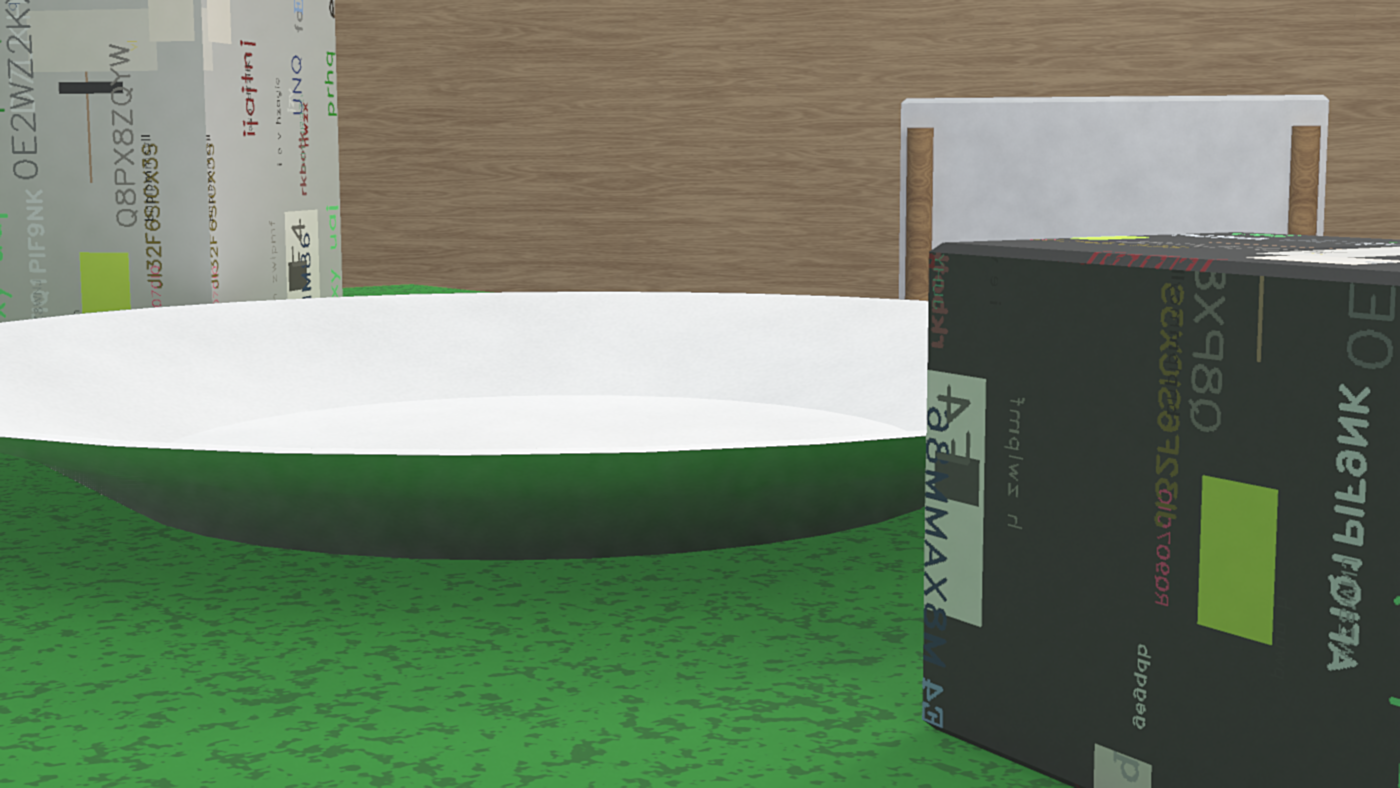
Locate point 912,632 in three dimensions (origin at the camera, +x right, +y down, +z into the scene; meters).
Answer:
(0.022, 0.025, 0.189)

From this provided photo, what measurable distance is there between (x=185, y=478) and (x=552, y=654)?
2.00 inches

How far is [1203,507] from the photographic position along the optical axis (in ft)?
0.421

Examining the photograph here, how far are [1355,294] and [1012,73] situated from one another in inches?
144.15

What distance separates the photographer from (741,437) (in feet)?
0.958

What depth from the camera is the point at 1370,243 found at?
149mm

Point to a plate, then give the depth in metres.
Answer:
(484, 402), 0.333 metres

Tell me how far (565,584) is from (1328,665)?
0.107 meters

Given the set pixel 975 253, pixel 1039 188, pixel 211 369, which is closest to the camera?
pixel 975 253

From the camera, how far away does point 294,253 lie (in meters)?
0.396

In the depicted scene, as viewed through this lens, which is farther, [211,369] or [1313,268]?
[211,369]

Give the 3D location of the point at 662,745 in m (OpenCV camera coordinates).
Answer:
(-0.003, 0.029, 0.153)

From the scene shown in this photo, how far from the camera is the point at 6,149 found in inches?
14.41

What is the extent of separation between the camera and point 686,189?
385.7 cm

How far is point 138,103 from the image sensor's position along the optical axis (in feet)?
1.176

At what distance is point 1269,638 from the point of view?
0.124 metres

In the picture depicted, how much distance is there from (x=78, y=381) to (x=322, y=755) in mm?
169

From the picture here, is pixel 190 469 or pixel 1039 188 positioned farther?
pixel 1039 188
